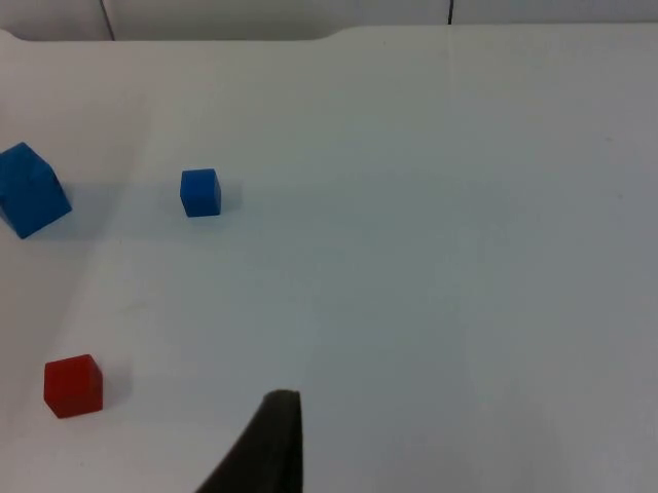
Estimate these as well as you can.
What width must the gripper clear to close on the red cube located at (72, 385) (centimeters)? Digits only.
3.8
Roughly how far is the red cube located at (72, 385) from the big blue cube located at (30, 191) in the actual scene (centimeters)? Digits only.
18.9
closer to camera: the red cube located at (72, 385) or the big blue cube located at (30, 191)?
red cube
In the real world, how wide is the small blue cube located at (200, 191) (centimeters)? Digits only.
3.4
